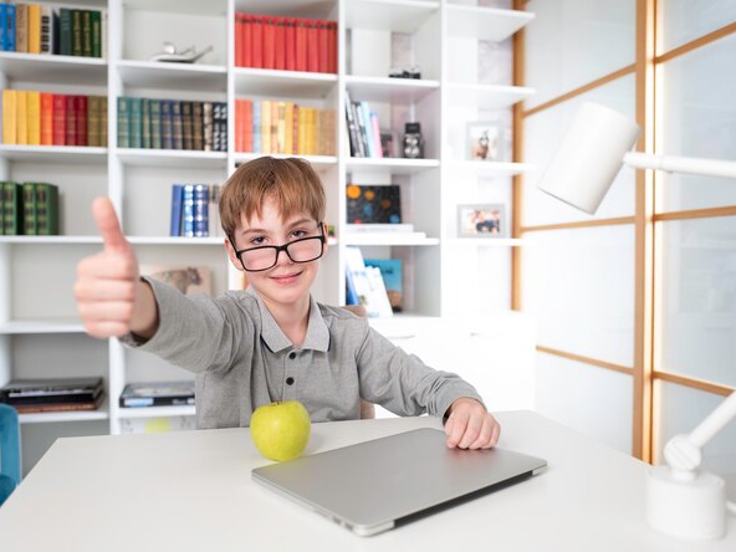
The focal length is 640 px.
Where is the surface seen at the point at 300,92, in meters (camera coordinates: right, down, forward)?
(-0.33, -0.90, 3.14)

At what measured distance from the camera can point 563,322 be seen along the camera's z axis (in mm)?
3242

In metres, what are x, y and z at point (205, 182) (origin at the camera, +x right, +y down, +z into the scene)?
(-0.80, -0.46, 3.17)

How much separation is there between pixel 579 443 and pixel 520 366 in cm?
208

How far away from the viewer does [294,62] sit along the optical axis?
2932 millimetres

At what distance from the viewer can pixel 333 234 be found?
9.69ft

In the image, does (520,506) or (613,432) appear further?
(613,432)

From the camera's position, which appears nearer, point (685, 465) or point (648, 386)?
point (685, 465)

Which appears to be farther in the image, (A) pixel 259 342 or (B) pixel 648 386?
(B) pixel 648 386

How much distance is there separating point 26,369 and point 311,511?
109 inches

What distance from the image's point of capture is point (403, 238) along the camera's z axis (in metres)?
2.97

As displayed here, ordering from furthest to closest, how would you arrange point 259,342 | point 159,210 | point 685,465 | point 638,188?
point 159,210 > point 638,188 > point 259,342 > point 685,465

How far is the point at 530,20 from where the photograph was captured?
3222 millimetres

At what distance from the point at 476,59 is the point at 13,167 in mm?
2375

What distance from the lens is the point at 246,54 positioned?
2886 millimetres

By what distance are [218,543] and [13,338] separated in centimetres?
280

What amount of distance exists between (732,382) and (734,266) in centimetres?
41

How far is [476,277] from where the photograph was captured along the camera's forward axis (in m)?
3.53

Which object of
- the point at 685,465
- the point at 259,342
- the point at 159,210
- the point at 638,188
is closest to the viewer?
the point at 685,465

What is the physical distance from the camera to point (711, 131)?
7.67ft

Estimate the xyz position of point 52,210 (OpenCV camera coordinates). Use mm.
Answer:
(-1398, -290, 2854)

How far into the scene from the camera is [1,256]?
9.36 ft

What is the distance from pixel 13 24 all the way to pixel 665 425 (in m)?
3.18
